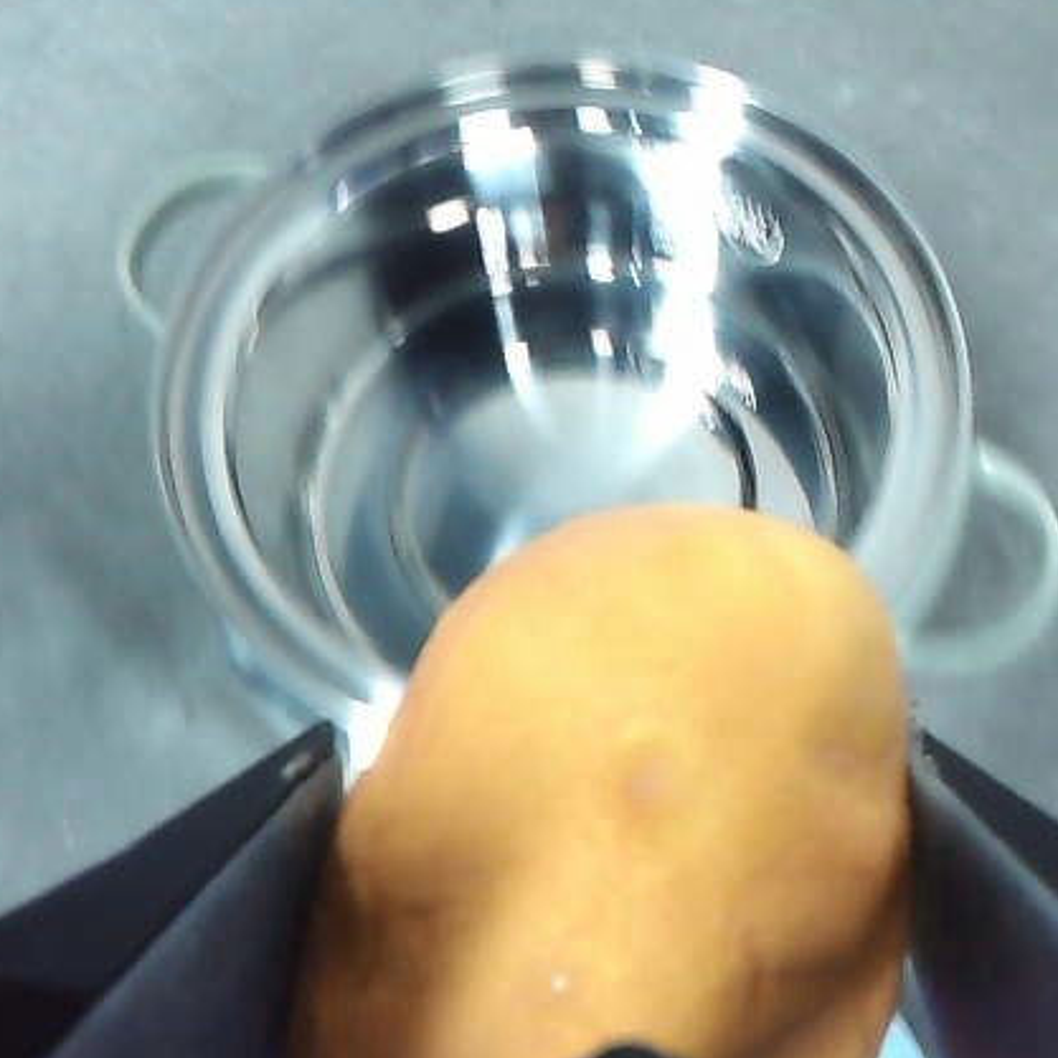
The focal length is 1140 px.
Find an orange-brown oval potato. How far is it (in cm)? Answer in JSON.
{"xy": [622, 828], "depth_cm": 9.3}
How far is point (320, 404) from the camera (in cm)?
38.2
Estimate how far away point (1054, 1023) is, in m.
0.092
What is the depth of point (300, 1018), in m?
0.108
